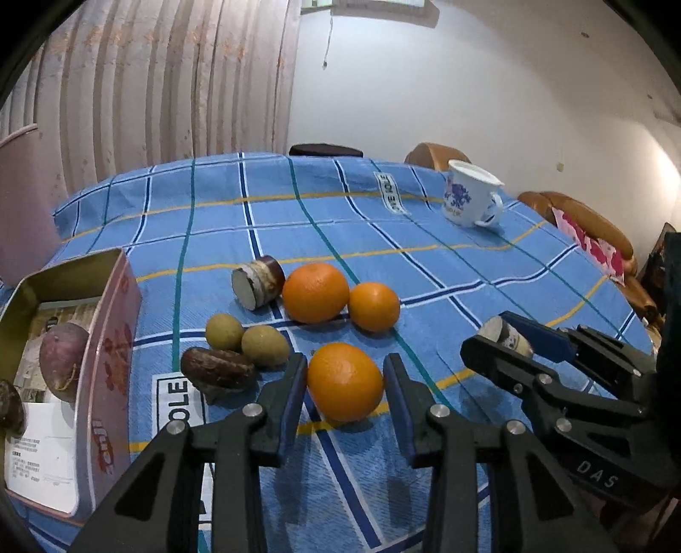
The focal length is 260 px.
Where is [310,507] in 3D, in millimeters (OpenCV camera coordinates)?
(-15, 100, 91)

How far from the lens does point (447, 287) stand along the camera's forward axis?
24.1cm

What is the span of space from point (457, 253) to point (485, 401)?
8.22 inches

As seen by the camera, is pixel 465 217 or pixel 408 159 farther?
pixel 408 159

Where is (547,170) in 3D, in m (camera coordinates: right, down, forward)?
(2.190, -1.314, 1.934)

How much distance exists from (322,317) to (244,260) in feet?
0.37

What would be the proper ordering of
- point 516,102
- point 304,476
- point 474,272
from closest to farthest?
point 304,476 → point 474,272 → point 516,102

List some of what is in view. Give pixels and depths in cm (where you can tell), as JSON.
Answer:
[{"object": "orange", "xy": [344, 381], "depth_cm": 10.8}, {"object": "open pink tin", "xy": [108, 340]}, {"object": "purple root", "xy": [61, 361]}]

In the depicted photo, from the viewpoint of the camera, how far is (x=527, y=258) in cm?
33.0

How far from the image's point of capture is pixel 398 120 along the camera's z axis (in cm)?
204.1

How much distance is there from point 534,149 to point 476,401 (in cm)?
297.3

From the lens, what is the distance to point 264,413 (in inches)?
2.97

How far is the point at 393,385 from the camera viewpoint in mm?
97

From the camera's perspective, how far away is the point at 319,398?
0.364 ft

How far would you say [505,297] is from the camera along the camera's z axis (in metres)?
0.24

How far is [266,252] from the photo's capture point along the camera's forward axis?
25.1 centimetres

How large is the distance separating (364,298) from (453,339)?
7.9 centimetres

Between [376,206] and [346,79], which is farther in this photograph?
[346,79]
